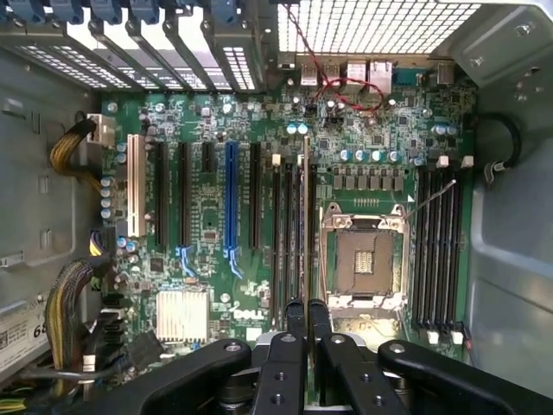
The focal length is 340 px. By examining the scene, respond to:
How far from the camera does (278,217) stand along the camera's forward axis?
0.967 feet

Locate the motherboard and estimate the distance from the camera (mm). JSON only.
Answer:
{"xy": [207, 225], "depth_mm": 300}

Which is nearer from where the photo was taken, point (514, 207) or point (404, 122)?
point (514, 207)

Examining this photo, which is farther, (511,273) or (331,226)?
(331,226)

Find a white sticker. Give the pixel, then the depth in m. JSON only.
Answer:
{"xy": [22, 333], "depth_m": 0.225}

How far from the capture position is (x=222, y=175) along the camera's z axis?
0.297 m

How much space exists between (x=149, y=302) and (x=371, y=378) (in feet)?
0.867

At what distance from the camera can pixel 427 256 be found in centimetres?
29.5

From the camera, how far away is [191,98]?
29.4cm

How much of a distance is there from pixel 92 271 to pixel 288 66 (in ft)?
0.682

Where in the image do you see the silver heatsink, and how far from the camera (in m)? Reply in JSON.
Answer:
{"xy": [182, 315], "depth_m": 0.296}

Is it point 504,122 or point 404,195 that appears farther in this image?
point 404,195

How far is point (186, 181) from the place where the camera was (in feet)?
0.959

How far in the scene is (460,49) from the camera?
0.227m

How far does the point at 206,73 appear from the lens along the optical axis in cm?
24.8

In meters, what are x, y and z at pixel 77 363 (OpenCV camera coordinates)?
(-0.140, 0.107, 0.236)

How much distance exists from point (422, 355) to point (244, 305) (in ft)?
0.728

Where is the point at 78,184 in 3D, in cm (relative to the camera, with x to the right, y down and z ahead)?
(-16.2, -2.2, 27.6)

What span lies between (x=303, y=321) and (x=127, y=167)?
22.9 cm

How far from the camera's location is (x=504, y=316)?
24.8 centimetres
